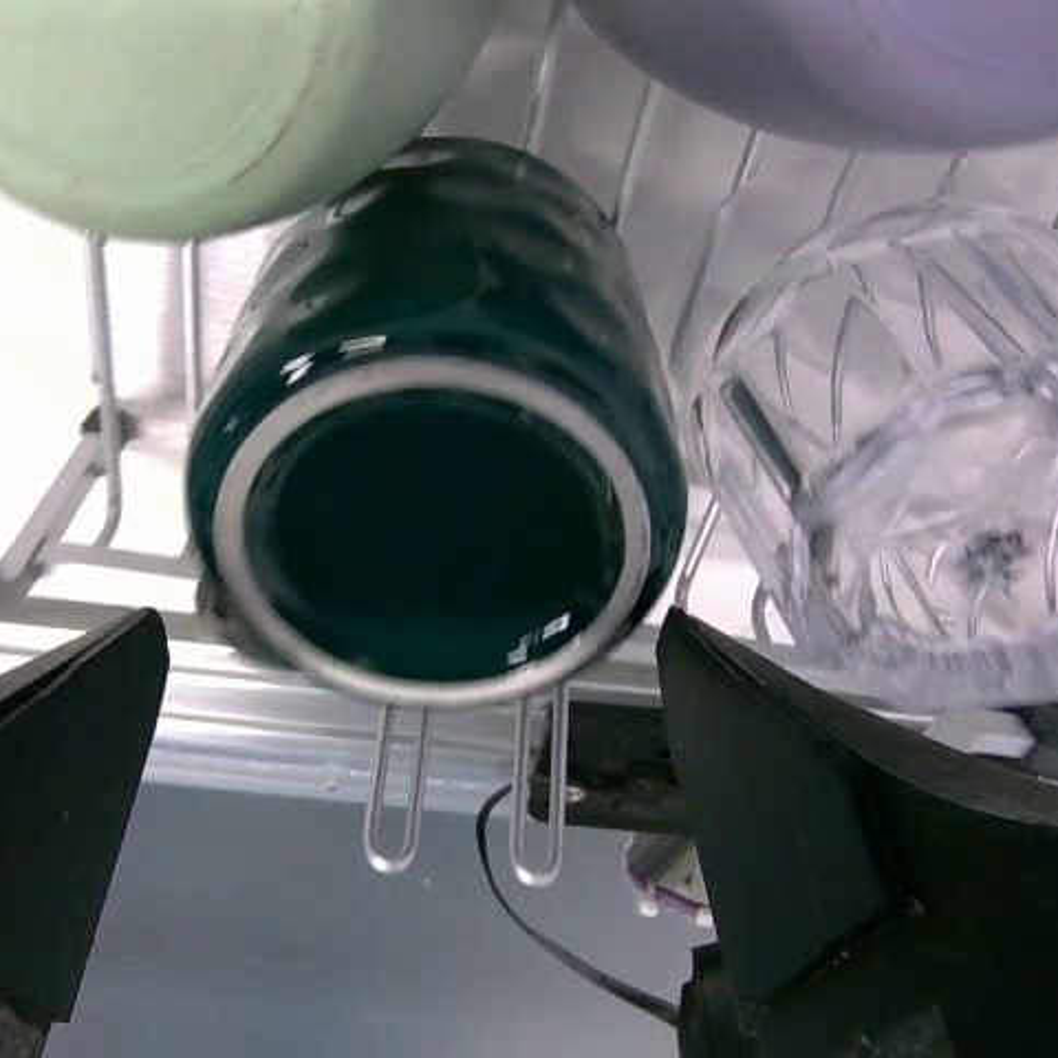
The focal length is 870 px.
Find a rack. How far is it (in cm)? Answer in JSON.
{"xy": [7, 574], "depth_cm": 21.2}
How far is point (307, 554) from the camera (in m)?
0.142
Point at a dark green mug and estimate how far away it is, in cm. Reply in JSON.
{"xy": [437, 483], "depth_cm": 13.4}
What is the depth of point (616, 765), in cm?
35.8
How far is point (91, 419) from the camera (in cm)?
27.6
